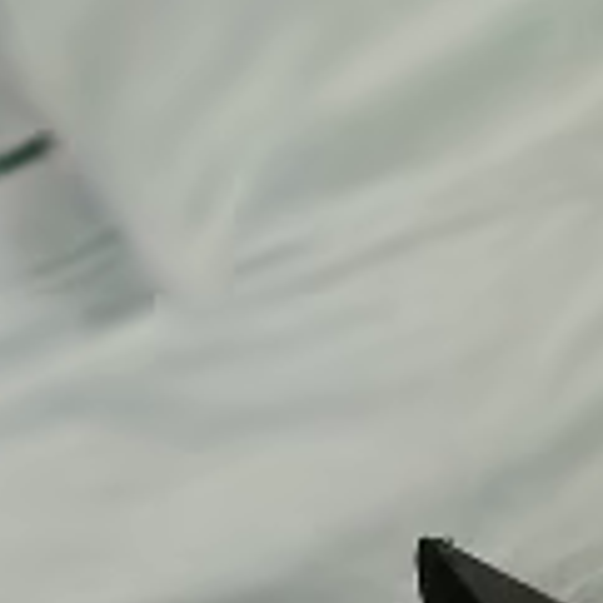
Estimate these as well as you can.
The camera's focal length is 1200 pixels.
depth from camera for point (470,311)
No need to be exact.
Roughly 291 millimetres from the viewpoint.

Which one is more distant from the lens: point (595,216) or point (216,211)?
Point (595,216), I'd say.

Which sits in front relative to the camera, point (132,216) or point (555,401)?
Closer: point (132,216)

Farther one, point (366,241) or point (161,600)?
Point (161,600), by depth.

Estimate the distance that separates point (161,600) and point (470,311). No need to be exact.
Somewhere around 108 millimetres.

